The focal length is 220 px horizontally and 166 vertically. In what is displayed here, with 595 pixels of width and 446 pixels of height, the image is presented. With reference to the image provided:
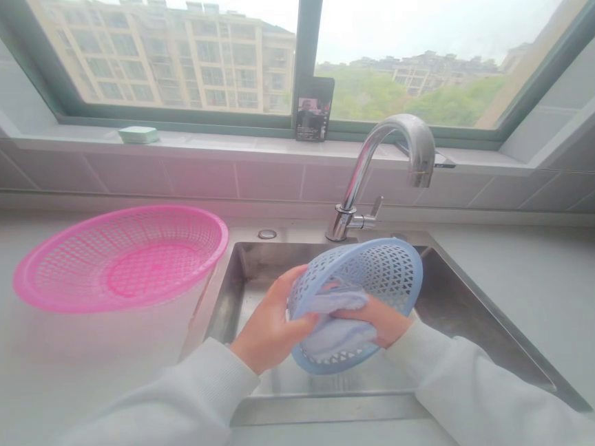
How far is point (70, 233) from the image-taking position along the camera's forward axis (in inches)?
14.48

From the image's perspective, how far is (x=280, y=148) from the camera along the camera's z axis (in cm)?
47.0

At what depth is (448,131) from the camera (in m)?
0.58

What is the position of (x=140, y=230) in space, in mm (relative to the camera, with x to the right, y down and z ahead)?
(-327, 21, 455)

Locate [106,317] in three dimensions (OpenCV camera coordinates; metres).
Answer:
(-0.279, 0.183, 0.328)

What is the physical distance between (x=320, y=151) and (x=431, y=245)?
38.7cm

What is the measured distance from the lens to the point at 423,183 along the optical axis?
221mm

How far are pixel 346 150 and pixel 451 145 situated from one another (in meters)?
0.34

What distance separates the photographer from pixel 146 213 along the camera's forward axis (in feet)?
1.45

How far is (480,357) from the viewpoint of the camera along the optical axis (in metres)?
0.25

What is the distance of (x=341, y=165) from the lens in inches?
18.95

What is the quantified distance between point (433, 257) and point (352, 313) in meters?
0.33

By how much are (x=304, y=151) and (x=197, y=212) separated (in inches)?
11.11

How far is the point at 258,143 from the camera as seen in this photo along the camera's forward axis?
19.08 inches

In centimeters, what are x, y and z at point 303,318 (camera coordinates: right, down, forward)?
(0.6, 13.7, 24.1)

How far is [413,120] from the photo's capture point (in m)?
0.23

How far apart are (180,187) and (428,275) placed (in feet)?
2.11
